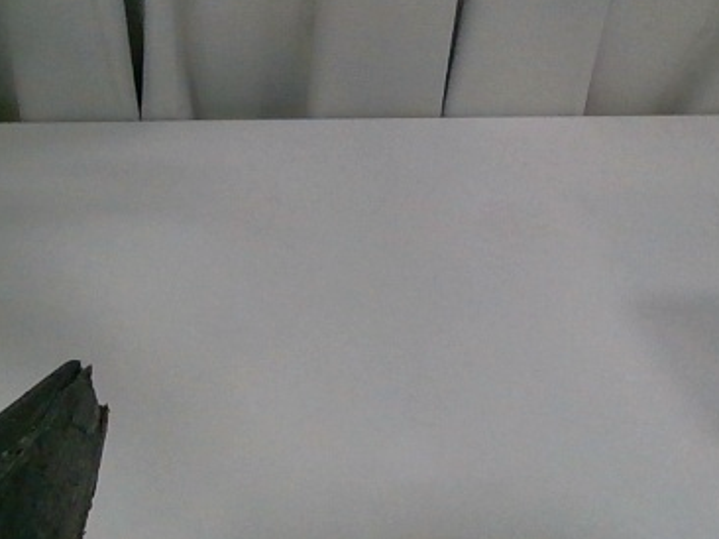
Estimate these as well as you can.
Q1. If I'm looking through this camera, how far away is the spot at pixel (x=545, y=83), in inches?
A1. about 21.6 inches

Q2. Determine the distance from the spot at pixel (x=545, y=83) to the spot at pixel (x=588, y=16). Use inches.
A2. about 2.2 inches

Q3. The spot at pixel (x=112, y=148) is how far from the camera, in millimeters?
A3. about 508 millimeters

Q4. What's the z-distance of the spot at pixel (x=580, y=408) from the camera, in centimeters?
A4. about 34.3 centimeters

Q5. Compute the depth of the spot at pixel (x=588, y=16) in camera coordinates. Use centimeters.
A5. about 51.1 centimeters

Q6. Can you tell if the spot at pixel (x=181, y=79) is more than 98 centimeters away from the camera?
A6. nope

